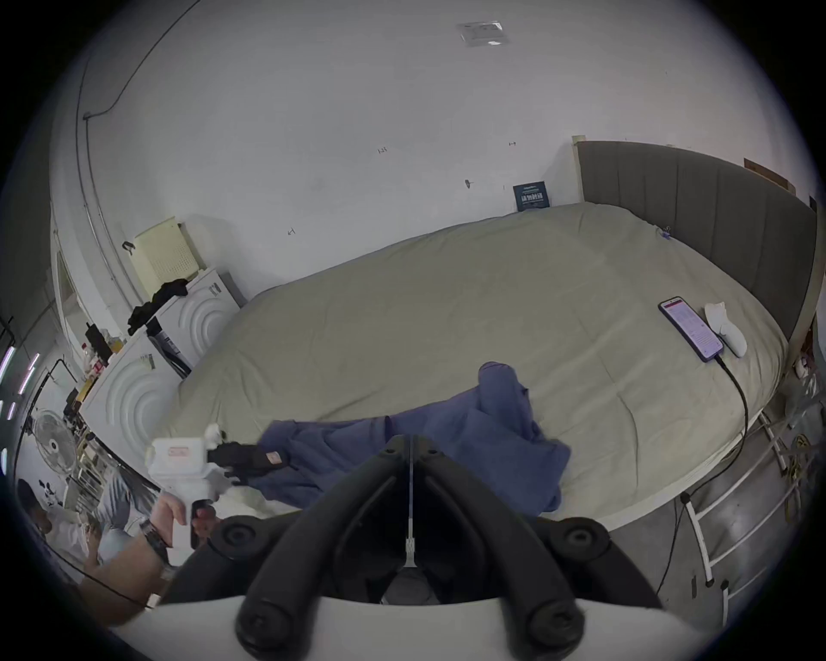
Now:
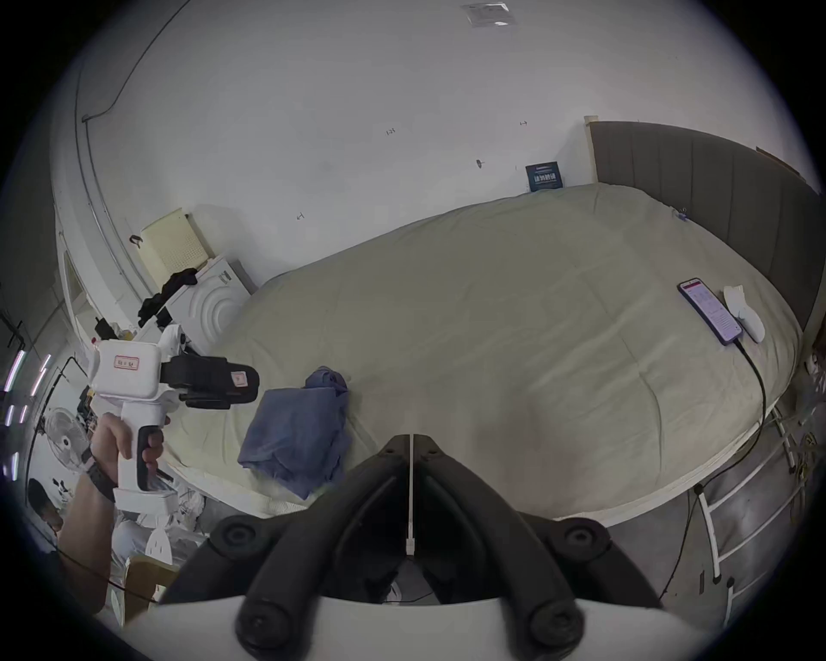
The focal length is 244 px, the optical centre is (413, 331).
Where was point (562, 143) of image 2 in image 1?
[549, 163]
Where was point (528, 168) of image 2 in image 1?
[516, 188]
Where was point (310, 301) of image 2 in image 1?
[300, 317]
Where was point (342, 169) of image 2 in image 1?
[334, 186]
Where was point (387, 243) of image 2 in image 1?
[376, 261]
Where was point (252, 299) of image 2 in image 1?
[241, 312]
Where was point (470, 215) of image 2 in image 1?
[458, 235]
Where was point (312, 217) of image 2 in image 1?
[303, 233]
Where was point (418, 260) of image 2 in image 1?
[406, 280]
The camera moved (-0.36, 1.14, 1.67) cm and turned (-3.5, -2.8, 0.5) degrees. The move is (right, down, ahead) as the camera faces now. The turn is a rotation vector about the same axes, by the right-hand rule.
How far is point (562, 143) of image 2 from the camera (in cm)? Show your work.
In image 1: (549, 163)
Lens distortion: too large to triangulate
Depth by eye ≈ 80.3 cm
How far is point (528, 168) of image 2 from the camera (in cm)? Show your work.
In image 1: (516, 188)
Lens distortion: too large to triangulate
Depth by eye ≈ 92.5 cm
